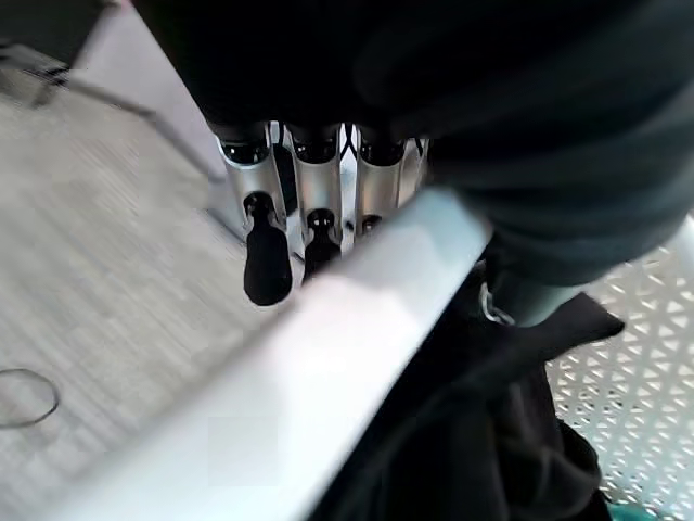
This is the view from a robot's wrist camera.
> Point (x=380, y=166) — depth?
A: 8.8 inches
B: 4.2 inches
B
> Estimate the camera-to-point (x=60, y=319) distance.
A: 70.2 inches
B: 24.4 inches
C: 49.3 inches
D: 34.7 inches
D
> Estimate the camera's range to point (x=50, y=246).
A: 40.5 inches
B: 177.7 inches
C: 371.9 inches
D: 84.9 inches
A
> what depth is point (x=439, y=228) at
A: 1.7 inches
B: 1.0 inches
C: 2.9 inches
C
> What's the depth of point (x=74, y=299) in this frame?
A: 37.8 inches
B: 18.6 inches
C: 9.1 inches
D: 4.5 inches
A
